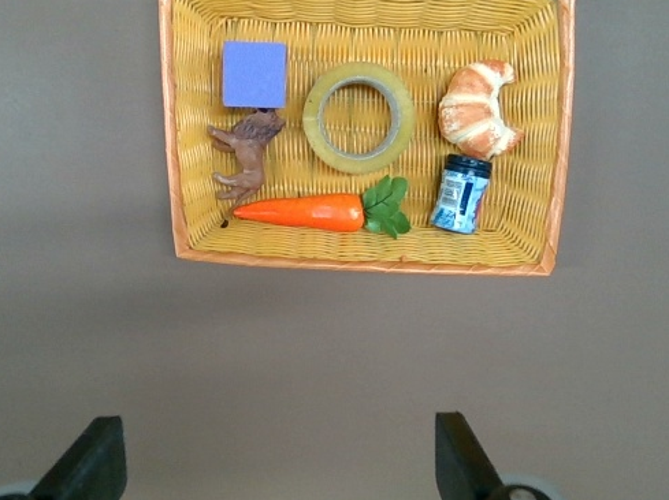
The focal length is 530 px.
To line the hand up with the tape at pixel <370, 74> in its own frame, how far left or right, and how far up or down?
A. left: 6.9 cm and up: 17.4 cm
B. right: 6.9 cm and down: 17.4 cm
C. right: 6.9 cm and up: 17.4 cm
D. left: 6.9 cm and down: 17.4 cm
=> C. right: 6.9 cm and up: 17.4 cm
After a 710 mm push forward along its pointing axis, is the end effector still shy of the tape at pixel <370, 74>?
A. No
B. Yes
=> A. No
